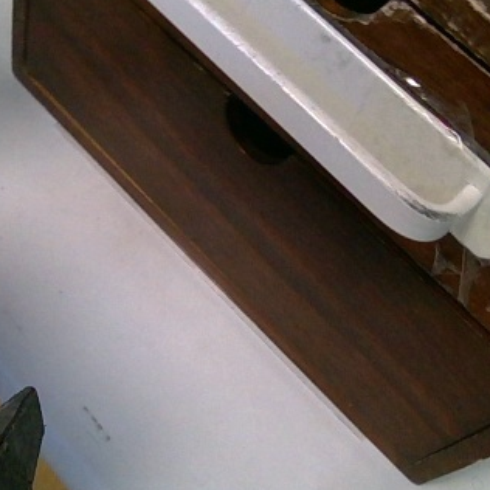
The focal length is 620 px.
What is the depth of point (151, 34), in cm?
29.0
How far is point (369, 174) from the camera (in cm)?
20.0
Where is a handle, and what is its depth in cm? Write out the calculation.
Pixel: (312, 75)
Opposite edges: (274, 122), (349, 40)
Size in pixels = √((349 - 274)² + (122 - 40)²) = 111 px
Actual size ≈ 4.1 cm
Depth = focal length × actual size / size in pixels = 620 × 4.1 / 111 = 22.9 cm
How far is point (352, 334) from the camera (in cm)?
30.0
